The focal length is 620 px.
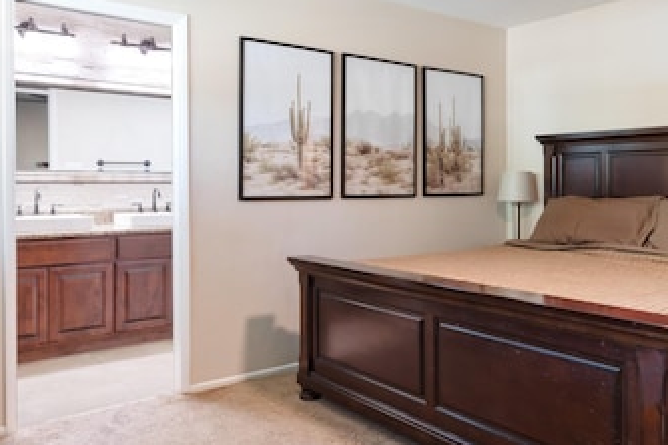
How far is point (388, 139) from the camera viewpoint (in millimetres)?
4404

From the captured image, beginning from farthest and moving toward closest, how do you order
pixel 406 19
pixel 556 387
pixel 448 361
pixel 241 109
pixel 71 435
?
pixel 406 19
pixel 241 109
pixel 71 435
pixel 448 361
pixel 556 387

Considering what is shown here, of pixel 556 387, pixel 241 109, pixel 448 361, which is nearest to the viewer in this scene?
pixel 556 387

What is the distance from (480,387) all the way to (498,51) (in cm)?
343

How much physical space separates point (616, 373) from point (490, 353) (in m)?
0.54

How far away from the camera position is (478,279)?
9.08 feet

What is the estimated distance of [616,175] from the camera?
13.5ft

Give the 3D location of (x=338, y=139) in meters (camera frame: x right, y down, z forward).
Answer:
(0.04, -0.57, 4.17)

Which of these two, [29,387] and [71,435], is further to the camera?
[29,387]

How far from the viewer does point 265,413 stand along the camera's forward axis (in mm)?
3266

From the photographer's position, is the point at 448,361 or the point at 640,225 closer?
the point at 448,361

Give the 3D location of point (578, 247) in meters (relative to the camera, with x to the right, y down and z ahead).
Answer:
(1.57, 0.16, 3.79)

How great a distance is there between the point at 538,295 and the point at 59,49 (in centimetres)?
425

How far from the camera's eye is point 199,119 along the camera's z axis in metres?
3.65

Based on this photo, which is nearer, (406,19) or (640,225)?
(640,225)

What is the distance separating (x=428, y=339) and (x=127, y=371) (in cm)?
238

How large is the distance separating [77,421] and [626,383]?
2.67 meters

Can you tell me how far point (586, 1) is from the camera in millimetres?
4170

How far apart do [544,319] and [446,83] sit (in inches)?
117

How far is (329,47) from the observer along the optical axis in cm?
410

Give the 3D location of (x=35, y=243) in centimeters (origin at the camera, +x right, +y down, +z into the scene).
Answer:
(-195, 13, 440)

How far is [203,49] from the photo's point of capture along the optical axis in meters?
3.64

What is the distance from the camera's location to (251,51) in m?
3.79
